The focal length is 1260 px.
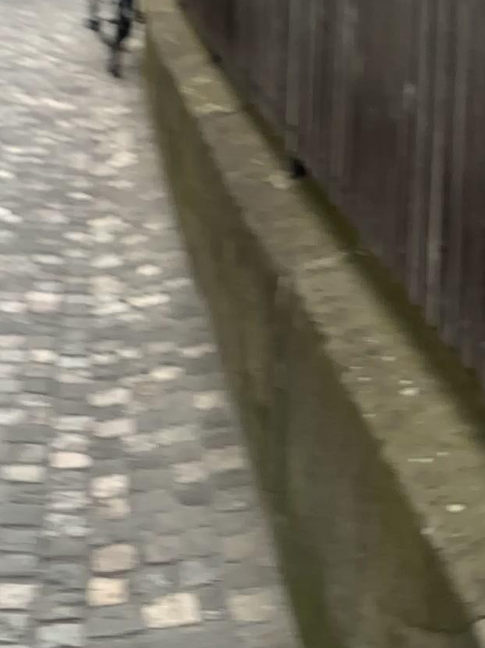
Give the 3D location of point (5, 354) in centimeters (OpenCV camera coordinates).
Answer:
(-68, 9, 361)

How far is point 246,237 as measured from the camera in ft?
9.25

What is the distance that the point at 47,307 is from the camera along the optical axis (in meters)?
3.97

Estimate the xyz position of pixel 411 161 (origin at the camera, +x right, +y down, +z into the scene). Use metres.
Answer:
(0.23, -0.22, 1.74)

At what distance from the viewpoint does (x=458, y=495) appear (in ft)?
4.86

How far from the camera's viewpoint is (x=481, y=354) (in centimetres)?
146

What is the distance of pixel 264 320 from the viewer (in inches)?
98.1

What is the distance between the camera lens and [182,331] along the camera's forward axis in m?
3.74

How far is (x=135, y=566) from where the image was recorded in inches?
102

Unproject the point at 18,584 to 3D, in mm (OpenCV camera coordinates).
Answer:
(-445, 512, 2525)

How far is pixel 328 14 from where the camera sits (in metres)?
2.28

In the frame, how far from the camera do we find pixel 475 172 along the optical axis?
1461 millimetres
